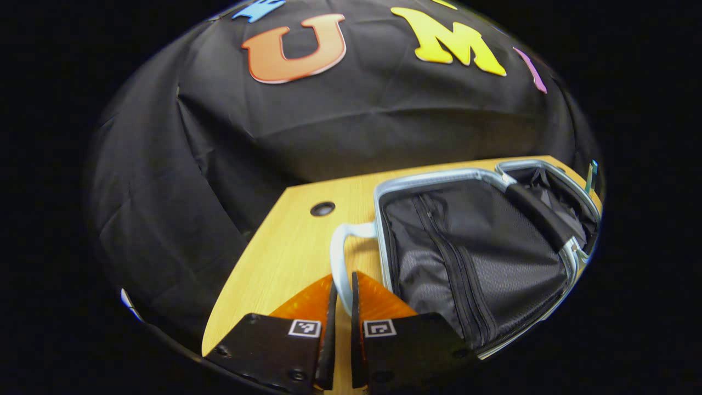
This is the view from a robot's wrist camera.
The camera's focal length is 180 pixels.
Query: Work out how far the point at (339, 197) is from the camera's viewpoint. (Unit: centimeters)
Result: 35.6
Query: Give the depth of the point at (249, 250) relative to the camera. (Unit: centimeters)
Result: 23.4
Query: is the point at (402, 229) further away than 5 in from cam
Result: Yep
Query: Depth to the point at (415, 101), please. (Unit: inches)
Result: 13.1
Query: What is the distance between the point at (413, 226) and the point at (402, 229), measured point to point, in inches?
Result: 0.6
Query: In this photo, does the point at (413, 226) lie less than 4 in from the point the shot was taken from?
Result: Nope
